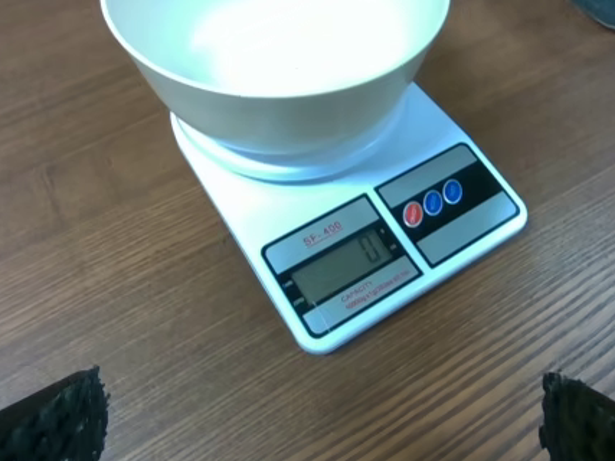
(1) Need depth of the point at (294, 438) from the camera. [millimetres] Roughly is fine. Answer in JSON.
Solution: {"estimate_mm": 222}
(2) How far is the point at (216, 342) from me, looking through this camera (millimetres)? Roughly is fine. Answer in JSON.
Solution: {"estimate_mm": 245}
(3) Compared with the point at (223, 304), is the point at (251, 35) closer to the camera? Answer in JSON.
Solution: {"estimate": false}
